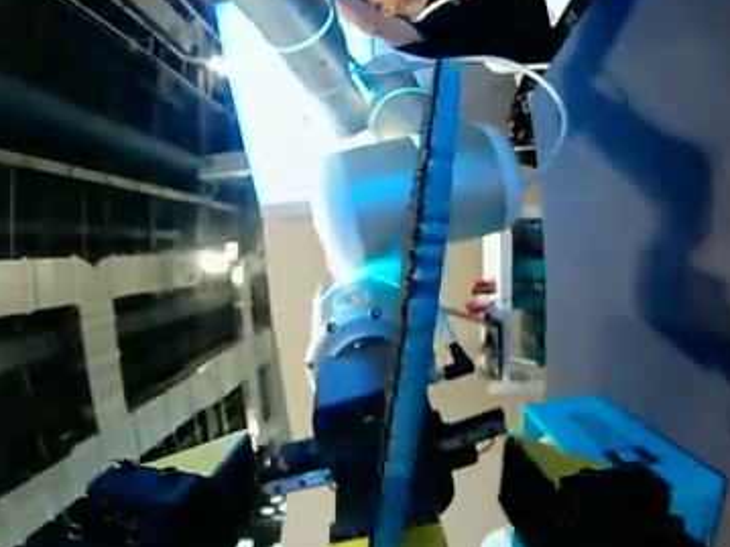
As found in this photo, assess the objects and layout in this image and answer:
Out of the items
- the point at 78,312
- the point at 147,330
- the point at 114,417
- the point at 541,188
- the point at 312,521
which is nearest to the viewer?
the point at 541,188

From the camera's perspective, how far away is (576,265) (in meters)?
0.748

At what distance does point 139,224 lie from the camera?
5.200 m

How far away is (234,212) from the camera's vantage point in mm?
6999

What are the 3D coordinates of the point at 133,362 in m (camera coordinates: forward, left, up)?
(4.999, 3.059, -1.166)

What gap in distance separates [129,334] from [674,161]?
19.031ft

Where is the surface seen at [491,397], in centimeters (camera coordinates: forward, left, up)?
(248.6, -77.0, -76.2)

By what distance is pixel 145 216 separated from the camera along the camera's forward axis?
5.319 meters

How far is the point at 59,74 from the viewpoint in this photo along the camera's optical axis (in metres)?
3.701

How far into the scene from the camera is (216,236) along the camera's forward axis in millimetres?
6928

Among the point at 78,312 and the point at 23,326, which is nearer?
the point at 23,326

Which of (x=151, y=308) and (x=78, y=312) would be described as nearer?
(x=78, y=312)

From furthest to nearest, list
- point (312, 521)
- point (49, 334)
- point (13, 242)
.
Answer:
1. point (49, 334)
2. point (13, 242)
3. point (312, 521)

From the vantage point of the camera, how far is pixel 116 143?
185.89 inches

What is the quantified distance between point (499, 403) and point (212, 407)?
5459mm

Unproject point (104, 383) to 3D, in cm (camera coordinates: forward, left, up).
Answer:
(447.9, 321.3, -133.7)

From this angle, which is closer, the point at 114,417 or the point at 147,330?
the point at 114,417

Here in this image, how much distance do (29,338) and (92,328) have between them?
93.8 centimetres

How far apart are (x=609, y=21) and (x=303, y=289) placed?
86.38 inches

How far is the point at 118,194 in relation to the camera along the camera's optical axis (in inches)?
190.16

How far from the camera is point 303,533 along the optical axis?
7.357 ft

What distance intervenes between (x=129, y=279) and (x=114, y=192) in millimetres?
1148

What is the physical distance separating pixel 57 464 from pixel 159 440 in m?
1.799
